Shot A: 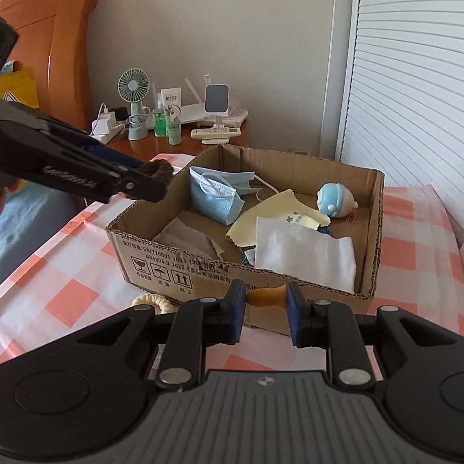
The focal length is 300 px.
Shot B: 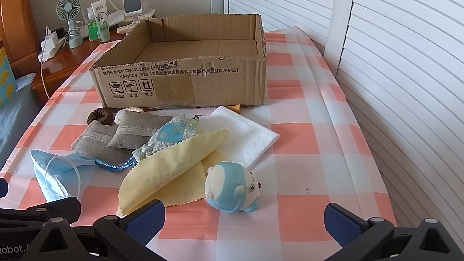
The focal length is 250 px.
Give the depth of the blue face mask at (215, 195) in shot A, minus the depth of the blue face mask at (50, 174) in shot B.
15.5 centimeters

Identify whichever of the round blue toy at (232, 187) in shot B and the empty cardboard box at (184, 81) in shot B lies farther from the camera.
The empty cardboard box

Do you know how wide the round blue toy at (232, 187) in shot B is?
5.1 centimeters

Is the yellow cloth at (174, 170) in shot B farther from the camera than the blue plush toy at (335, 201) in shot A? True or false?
False

